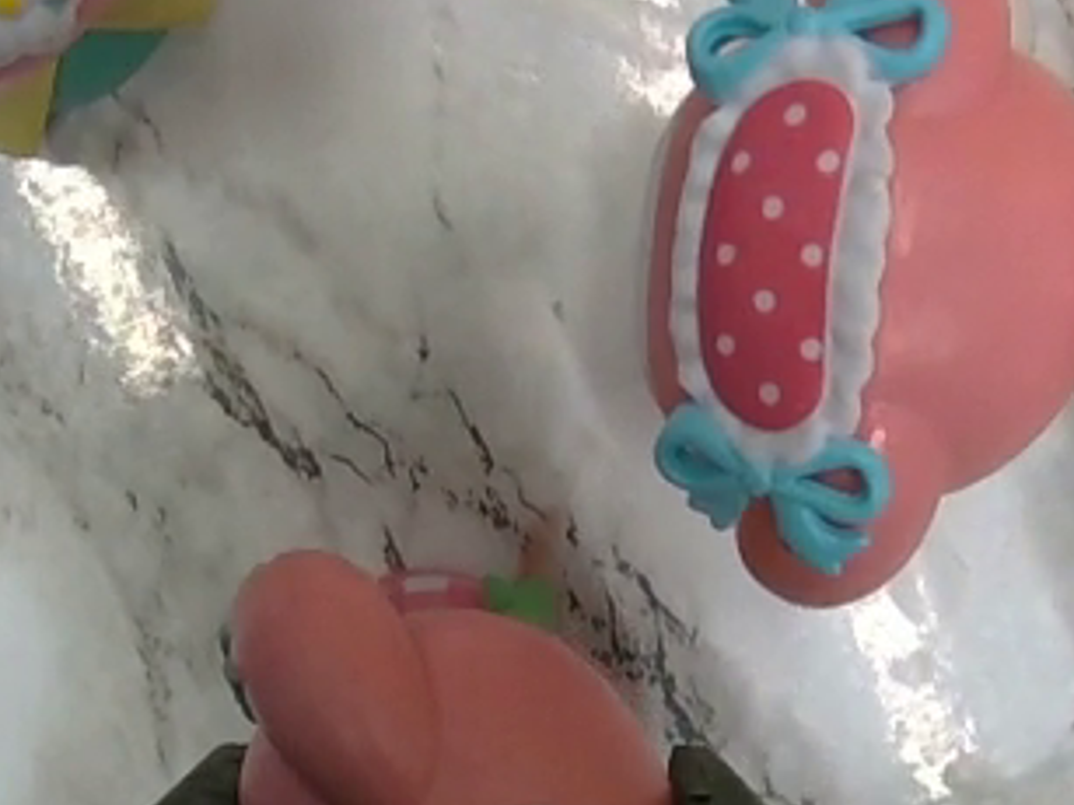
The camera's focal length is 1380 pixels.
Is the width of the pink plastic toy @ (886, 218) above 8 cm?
nope
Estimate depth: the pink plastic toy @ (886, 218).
~0.100 m
